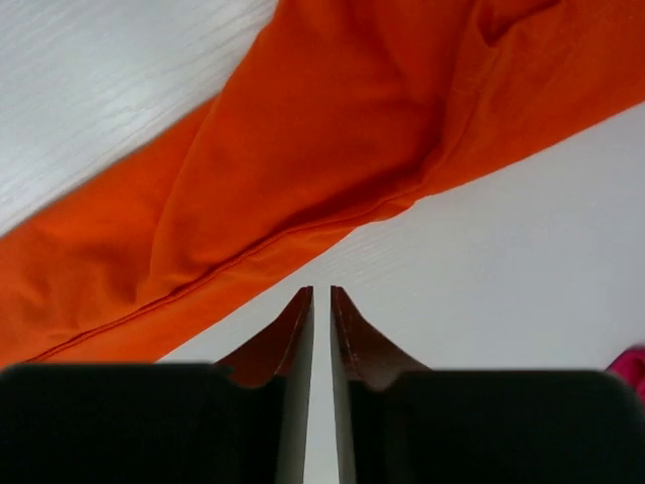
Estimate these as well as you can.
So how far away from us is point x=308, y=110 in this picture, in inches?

approximately 7.0 inches

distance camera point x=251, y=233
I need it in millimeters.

approximately 205 millimeters

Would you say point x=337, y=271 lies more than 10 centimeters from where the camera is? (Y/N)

Y

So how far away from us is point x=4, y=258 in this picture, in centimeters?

approximately 20.8 centimeters

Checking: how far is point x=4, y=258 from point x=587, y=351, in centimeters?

approximately 39.5 centimeters

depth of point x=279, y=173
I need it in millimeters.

approximately 192 millimeters

